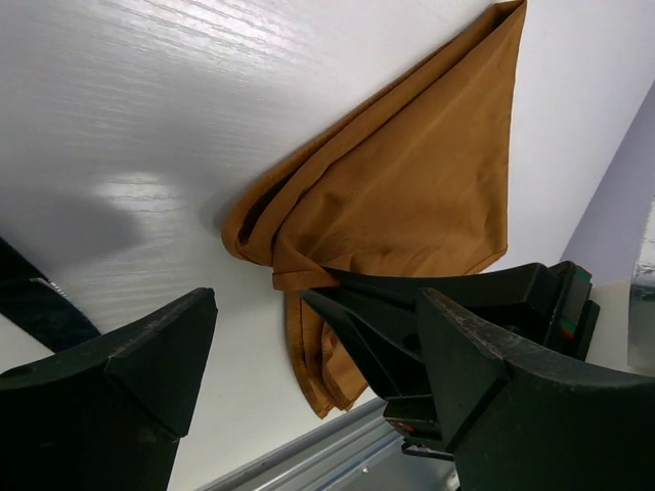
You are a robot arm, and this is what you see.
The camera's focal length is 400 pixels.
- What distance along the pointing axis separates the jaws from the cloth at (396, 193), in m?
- roughly 0.109 m
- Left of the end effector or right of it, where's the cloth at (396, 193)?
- right
